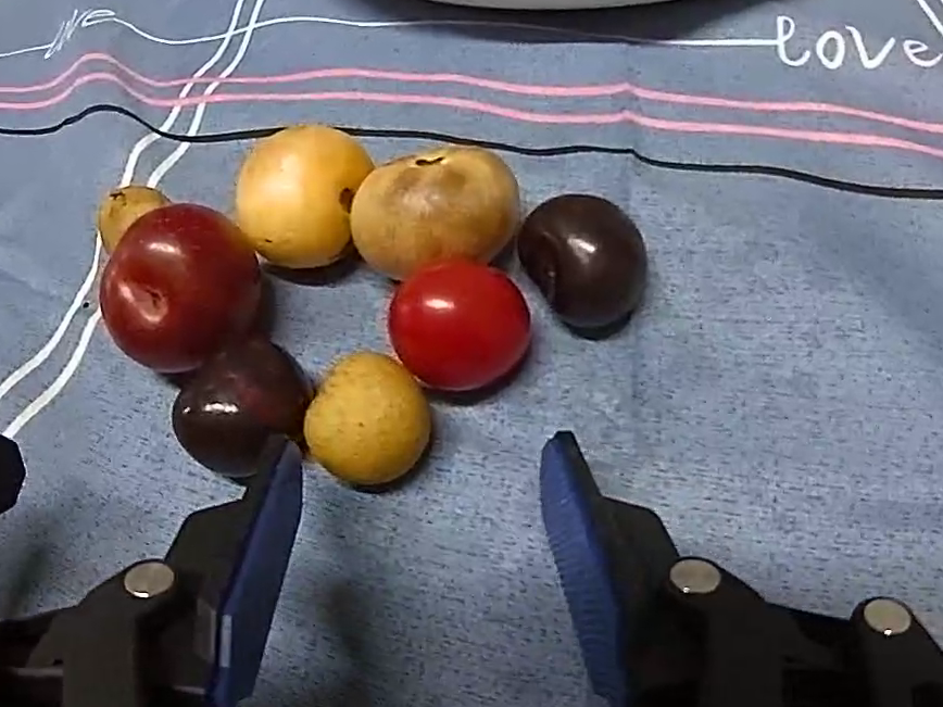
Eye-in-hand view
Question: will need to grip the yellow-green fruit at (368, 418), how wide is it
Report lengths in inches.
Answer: Around 1.0 inches.

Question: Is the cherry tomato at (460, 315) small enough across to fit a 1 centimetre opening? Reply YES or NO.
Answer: NO.

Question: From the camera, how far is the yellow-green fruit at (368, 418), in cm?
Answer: Around 12.5 centimetres.

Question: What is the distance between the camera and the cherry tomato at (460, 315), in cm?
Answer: Around 13.3 centimetres.

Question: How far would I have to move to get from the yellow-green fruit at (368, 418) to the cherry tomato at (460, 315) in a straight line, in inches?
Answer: Around 1.1 inches.

